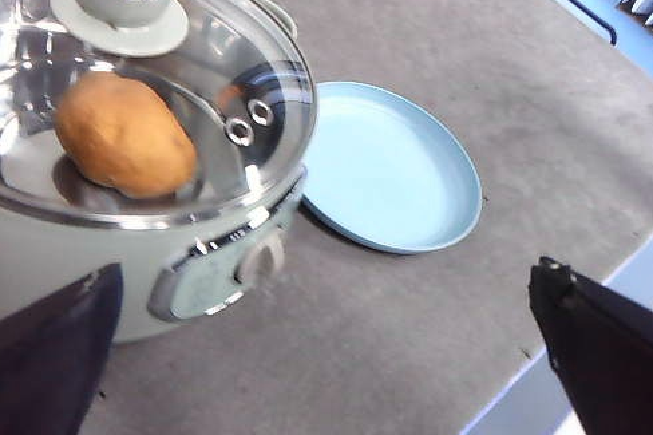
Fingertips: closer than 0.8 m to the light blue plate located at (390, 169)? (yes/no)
yes
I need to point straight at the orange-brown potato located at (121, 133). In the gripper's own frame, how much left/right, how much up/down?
left: 0.123 m, then down: 0.040 m
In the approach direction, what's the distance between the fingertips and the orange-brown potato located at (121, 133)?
0.225 m
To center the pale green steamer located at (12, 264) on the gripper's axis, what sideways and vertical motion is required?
left: 0.150 m, then down: 0.077 m
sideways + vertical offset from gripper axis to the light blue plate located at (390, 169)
right: 0.057 m, then down: 0.139 m
